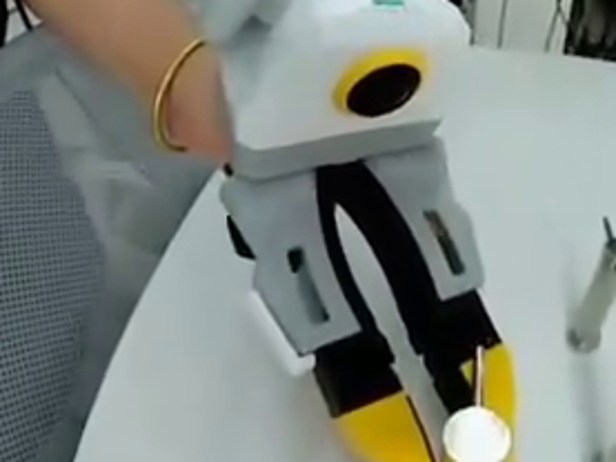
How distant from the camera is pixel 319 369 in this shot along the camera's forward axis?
0.461 feet

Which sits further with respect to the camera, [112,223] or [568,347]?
[112,223]

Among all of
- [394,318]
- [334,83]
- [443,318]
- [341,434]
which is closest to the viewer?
[334,83]

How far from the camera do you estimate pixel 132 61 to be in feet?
0.711

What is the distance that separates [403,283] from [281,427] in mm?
86

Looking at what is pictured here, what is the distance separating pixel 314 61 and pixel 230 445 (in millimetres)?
158

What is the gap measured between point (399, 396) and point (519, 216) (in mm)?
179

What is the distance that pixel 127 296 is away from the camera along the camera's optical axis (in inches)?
11.85

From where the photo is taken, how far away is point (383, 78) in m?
0.122

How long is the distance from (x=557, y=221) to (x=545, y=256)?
3.5 centimetres

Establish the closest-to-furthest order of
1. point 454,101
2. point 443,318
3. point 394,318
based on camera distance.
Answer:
point 443,318 → point 394,318 → point 454,101

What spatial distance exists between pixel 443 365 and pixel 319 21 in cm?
11.3

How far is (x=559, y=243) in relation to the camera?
0.807 feet

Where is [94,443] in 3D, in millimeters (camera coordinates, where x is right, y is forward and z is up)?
(-113, 201, -97)

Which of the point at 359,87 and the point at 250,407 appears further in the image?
the point at 250,407

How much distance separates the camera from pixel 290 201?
0.514ft

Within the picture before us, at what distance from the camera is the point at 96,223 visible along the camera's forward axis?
286mm

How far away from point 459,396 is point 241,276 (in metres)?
0.154

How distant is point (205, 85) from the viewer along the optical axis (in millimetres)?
186

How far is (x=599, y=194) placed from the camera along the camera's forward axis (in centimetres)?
27.4

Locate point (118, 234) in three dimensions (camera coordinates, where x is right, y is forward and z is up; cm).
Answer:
(-12.9, 30.0, 0.1)

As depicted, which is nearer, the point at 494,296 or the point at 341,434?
the point at 341,434

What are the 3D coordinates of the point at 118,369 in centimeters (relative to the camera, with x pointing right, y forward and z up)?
(-10.5, 23.2, -6.9)
